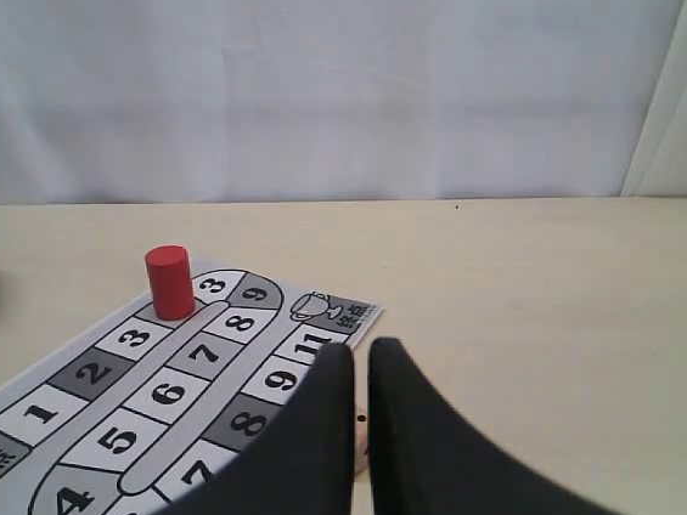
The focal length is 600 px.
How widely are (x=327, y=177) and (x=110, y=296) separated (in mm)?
292

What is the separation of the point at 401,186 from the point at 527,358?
0.32m

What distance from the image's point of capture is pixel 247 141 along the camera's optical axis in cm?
69.3

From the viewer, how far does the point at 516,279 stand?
1.832ft

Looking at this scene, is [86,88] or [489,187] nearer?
[86,88]

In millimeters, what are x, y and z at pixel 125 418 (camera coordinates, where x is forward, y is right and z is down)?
(406, -146, 108)

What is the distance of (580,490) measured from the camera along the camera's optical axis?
352 mm

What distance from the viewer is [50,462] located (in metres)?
0.37

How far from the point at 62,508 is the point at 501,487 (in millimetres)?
351

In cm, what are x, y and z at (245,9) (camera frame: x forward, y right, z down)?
(61.5, -10.2, -25.7)

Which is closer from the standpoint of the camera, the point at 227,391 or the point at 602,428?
the point at 602,428

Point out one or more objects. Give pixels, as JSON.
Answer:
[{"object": "die", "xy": [361, 433]}]

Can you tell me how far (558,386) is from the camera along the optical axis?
1.410 feet

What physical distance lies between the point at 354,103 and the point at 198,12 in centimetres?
18.8

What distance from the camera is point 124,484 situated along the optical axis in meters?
0.36

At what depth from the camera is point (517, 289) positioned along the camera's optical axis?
0.54 metres

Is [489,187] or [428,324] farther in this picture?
[489,187]

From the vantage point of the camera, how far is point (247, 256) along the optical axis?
0.60 m
